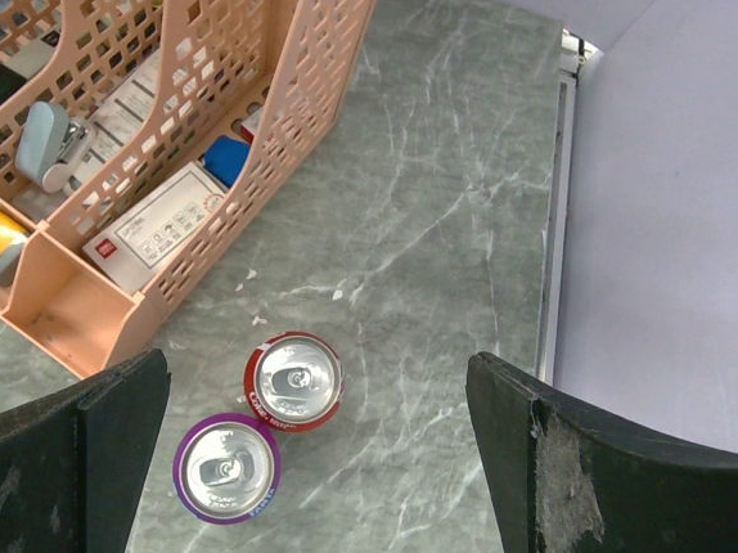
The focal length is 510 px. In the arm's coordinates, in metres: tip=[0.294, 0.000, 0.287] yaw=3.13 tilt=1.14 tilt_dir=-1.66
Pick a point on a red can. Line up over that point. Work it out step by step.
Red can: pixel (293, 377)
Going straight down, the gripper lands at: (284, 392)
Error right in the image ≈ 0.005 m
Error up in the image ≈ 0.010 m
Image right, in the arm's axes = (cos(yaw), sin(yaw)) = (cos(3.13), sin(3.13)) = (-1.000, 0.012)
Image up, in the arm's axes = (-sin(yaw), cos(yaw)) = (-0.012, -1.000)
Move = error right * image right + error up * image up = 0.005 * (-1.000, 0.012) + 0.010 * (-0.012, -1.000) = (-0.005, -0.010) m
New position = tip + move = (0.294, 0.000) + (-0.005, -0.010) = (0.289, -0.010) m
Length of the move = sqrt((-0.005)^2 + (-0.010)^2) = 0.011 m
Lined up to begin with (within 0.02 m)? 0.011 < 0.02, so yes
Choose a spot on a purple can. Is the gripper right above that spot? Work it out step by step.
Purple can: pixel (228, 458)
Going straight down, the gripper lands at: (284, 392)
Error right in the image ≈ -0.033 m
Error up in the image ≈ -0.037 m
Image right, in the arm's axes = (cos(yaw), sin(yaw)) = (cos(3.13), sin(3.13)) = (-1.000, 0.012)
Image up, in the arm's axes = (-sin(yaw), cos(yaw)) = (-0.012, -1.000)
Move = error right * image right + error up * image up = -0.033 * (-1.000, 0.012) + (-0.037) * (-0.012, -1.000) = (0.033, 0.037) m
New position = tip + move = (0.294, 0.000) + (0.033, 0.037) = (0.327, 0.037) m
Length of the move = sqrt(0.033^2 + 0.037^2) = 0.050 m
Lined up (within 0.02 m)? 0.050 >= 0.02, so no
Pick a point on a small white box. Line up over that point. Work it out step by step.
Small white box: pixel (130, 250)
Going straight down, the gripper lands at: (284, 392)
Error right in the image ≈ -0.116 m
Error up in the image ≈ 0.111 m
Image right, in the arm's axes = (cos(yaw), sin(yaw)) = (cos(3.13), sin(3.13)) = (-1.000, 0.012)
Image up, in the arm's axes = (-sin(yaw), cos(yaw)) = (-0.012, -1.000)
Move = error right * image right + error up * image up = -0.116 * (-1.000, 0.012) + 0.111 * (-0.012, -1.000) = (0.115, -0.112) m
New position = tip + move = (0.294, 0.000) + (0.115, -0.112) = (0.409, -0.112) m
Length of the move = sqrt(0.115^2 + (-0.112)^2) = 0.161 m
Lined up to begin with (within 0.02 m)? 0.161 >= 0.02, so no
